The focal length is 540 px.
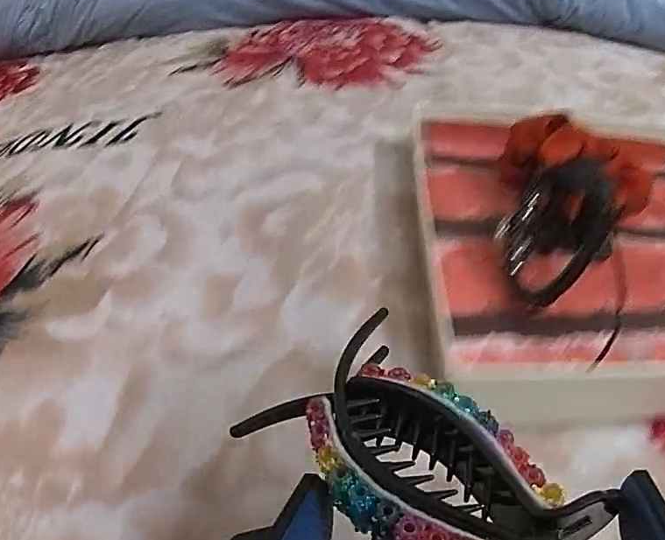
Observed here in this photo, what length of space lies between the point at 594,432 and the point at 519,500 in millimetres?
123

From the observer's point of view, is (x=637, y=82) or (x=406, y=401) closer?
(x=406, y=401)

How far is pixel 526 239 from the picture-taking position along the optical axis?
25.7 cm

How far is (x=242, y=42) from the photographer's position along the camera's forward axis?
643mm

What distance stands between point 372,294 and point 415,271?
0.026 metres

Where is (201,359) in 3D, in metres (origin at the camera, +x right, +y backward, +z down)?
(-0.060, -0.237, 0.038)

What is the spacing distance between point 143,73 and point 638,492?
64.1 cm

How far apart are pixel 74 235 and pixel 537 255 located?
0.282 meters

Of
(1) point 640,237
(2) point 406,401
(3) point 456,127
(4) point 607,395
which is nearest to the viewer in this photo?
(2) point 406,401

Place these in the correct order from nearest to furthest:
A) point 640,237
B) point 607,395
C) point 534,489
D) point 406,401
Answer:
point 534,489 < point 406,401 < point 607,395 < point 640,237

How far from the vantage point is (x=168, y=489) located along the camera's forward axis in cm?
18.8

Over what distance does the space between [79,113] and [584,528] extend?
1.874 feet

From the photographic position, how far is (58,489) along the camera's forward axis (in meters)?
0.189

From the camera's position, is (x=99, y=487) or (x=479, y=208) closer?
(x=99, y=487)

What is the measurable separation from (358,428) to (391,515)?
22 millimetres

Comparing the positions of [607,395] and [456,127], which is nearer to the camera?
[607,395]

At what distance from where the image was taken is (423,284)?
256 millimetres

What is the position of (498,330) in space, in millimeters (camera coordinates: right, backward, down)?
(74, -234, 27)

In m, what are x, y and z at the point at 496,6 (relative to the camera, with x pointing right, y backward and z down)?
(0.199, -0.657, -0.368)

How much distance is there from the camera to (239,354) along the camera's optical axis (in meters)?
0.237

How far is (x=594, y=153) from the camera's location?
30.5 centimetres

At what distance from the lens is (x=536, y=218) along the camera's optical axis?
0.260 m

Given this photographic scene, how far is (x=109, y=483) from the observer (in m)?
0.191
